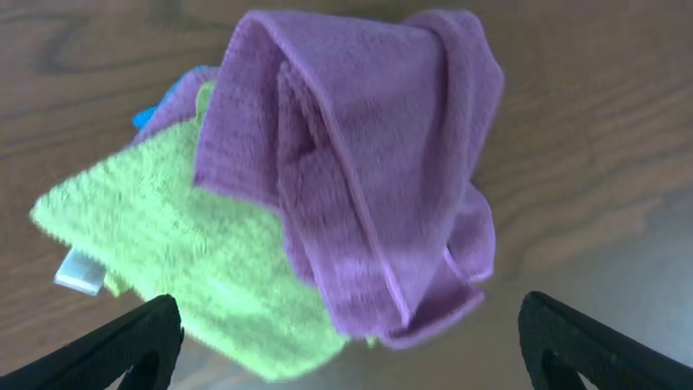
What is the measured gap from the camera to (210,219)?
0.556 feet

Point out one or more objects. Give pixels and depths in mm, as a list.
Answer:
- green towel (185, 260): 175 mm

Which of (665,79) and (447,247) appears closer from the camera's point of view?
(447,247)

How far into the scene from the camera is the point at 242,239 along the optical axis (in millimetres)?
174

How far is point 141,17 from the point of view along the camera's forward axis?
0.264 meters

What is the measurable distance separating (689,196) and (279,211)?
0.292 metres

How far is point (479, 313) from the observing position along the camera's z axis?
23.7 centimetres

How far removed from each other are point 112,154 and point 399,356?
24.3 centimetres

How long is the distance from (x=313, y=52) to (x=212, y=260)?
11.1cm

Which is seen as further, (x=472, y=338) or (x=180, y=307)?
(x=472, y=338)

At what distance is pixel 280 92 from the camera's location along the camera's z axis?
6.00 inches

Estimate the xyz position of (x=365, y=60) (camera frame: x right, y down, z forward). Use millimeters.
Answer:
(10, -59, 156)

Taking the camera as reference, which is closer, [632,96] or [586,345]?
[586,345]

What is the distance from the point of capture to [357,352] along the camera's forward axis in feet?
0.757

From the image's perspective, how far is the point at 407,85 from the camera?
16.8 cm

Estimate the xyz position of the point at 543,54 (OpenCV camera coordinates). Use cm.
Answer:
(15.3, -10.6, 26.7)

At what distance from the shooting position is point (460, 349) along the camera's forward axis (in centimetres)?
23.3

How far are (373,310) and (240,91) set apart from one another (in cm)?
12.2
